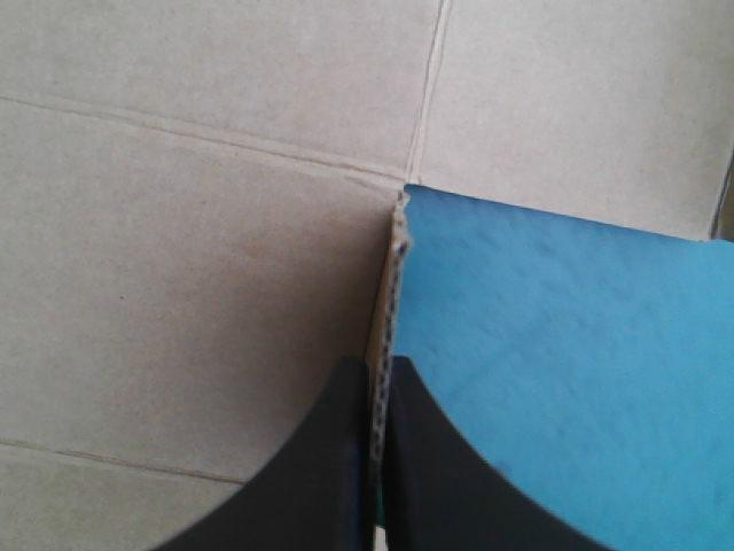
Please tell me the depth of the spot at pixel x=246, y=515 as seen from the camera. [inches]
Around 2.6 inches.
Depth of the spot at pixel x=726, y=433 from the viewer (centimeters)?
19.9 centimeters, roughly.
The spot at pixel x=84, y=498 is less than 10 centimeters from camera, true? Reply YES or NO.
NO.
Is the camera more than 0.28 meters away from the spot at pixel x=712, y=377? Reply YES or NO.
NO.
